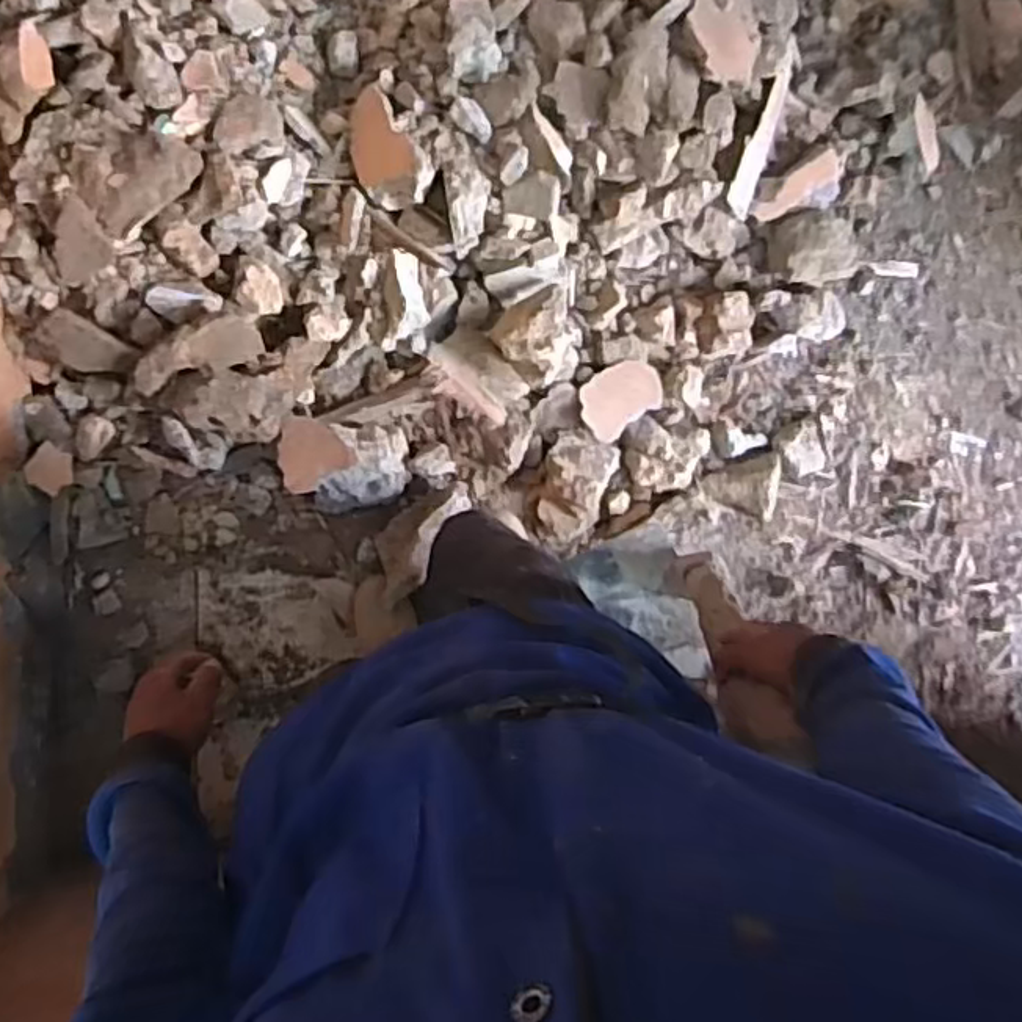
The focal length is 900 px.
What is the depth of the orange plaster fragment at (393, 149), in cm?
127.4
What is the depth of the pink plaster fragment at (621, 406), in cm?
141.9
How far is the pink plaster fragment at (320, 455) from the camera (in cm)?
131.7
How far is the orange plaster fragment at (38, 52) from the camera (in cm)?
116.5
